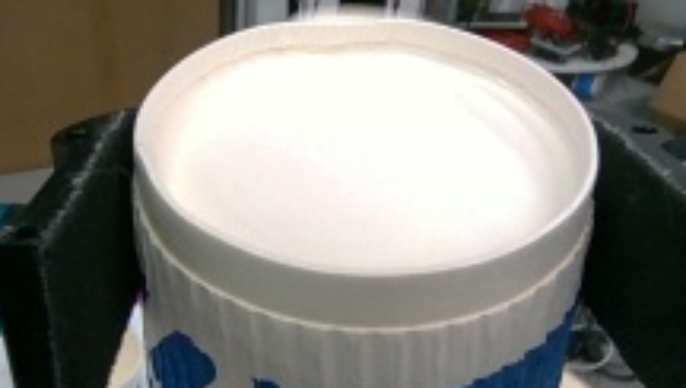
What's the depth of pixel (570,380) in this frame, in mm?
about 596 mm
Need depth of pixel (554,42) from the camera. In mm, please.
about 2861 mm
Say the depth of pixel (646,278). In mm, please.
about 90 mm
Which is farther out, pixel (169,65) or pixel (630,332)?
pixel (169,65)
